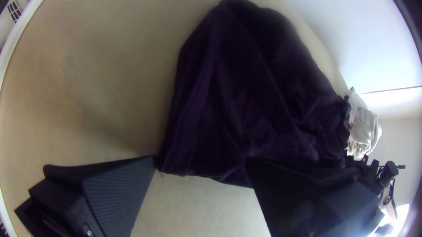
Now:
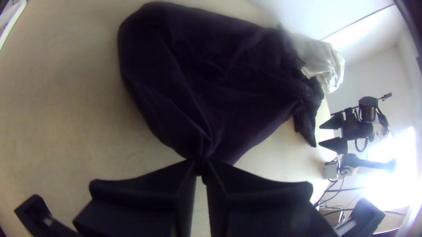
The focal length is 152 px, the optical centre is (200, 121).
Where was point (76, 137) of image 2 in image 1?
[172, 231]
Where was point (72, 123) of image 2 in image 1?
[168, 219]
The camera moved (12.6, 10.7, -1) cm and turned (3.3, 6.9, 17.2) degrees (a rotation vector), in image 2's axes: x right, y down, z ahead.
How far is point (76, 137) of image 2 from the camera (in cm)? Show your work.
In image 1: (172, 231)
Lens distortion: too large to triangulate
Depth ≈ 12.3 cm
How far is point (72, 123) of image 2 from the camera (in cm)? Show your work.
In image 1: (168, 219)
Lens distortion: too large to triangulate
Depth ≈ 12.3 cm
